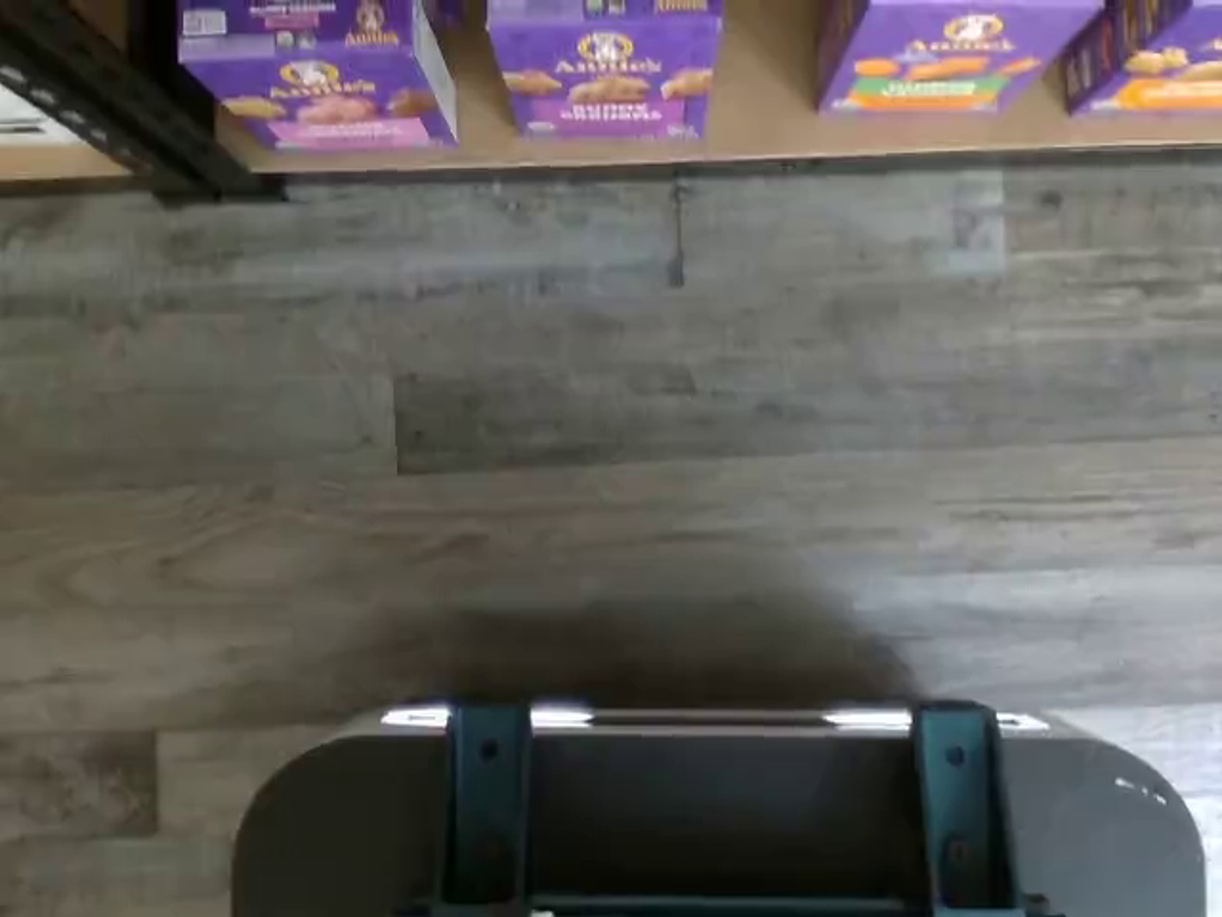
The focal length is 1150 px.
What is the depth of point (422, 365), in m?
0.94
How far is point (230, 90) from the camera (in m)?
0.73
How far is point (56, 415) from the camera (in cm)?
94.4
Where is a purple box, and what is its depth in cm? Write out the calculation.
Location: (319, 75)
Endpoints: (195, 75), (449, 75)
Size in the image = 449 - 195 = 254 px
Real size ~ 17.0 cm
Depth = focal length * real size / size in the image = 1150 * 17.0 / 254 = 77.0 cm
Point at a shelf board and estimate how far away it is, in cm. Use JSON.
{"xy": [766, 119], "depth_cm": 87.4}
